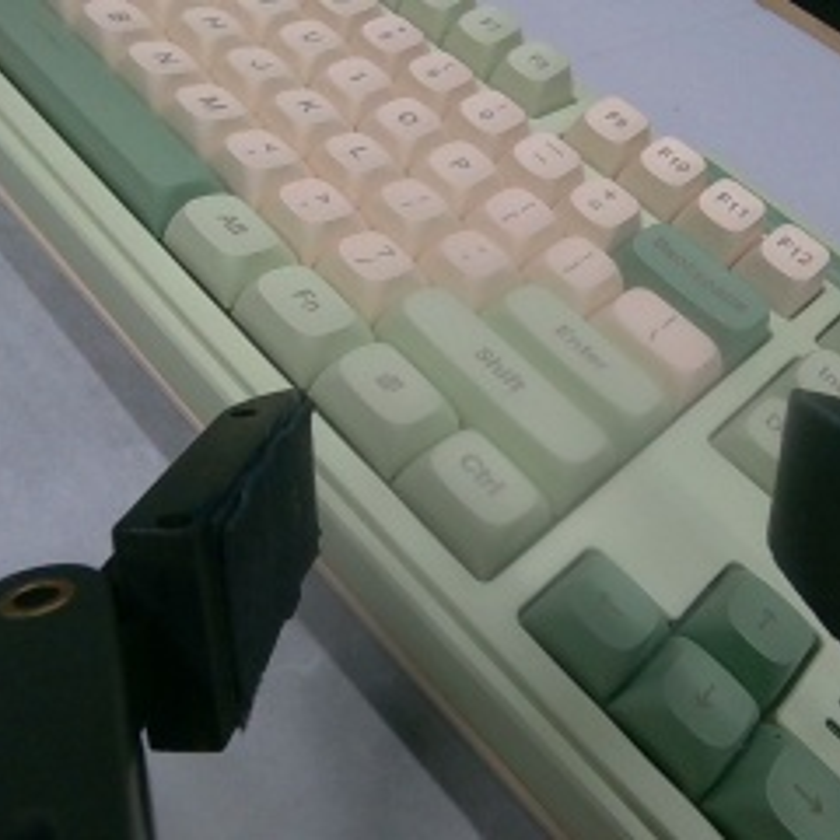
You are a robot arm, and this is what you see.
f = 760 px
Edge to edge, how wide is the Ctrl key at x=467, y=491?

0.021 m

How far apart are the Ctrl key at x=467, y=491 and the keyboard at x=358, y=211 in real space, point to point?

0.074 m

